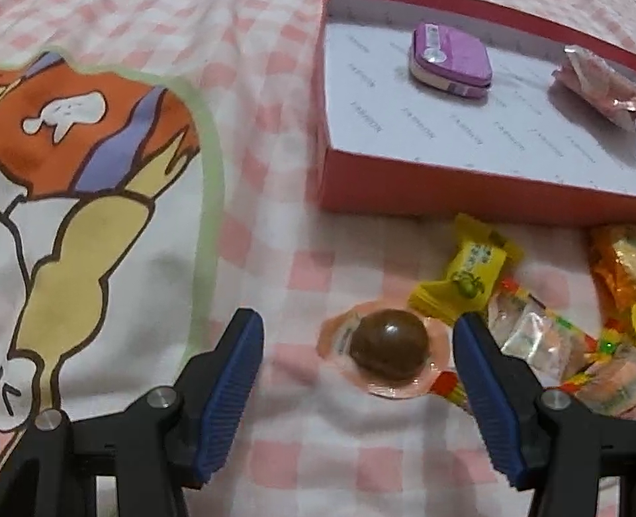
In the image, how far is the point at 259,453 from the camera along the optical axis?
117mm

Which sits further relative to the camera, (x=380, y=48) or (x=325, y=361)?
(x=380, y=48)

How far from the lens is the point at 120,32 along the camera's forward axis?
207 mm

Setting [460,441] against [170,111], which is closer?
[460,441]

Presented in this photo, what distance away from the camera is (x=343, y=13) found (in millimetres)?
232

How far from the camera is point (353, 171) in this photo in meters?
0.135

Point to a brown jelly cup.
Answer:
(391, 343)

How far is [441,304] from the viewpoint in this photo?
14.4cm

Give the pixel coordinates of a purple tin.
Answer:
(452, 60)

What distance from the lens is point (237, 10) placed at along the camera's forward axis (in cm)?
21.1

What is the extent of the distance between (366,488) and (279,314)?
0.216 feet

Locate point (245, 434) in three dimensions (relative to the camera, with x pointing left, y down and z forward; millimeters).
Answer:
(24, 56, 119)

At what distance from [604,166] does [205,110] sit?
0.726 feet

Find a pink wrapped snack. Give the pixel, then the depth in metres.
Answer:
(604,90), 0.188 metres

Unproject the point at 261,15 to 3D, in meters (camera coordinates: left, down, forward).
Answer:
(0.039, -0.150, 0.219)

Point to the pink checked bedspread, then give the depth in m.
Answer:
(120,40), 0.202 m

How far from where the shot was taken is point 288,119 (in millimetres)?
181

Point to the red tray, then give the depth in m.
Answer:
(505, 196), 0.144 m

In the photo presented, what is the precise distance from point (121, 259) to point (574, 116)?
0.872 ft

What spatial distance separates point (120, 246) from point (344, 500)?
11.4 cm

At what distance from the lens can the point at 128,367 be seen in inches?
4.70

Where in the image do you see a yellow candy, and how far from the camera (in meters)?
(468, 269), 0.140 meters

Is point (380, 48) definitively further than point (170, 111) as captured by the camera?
Yes
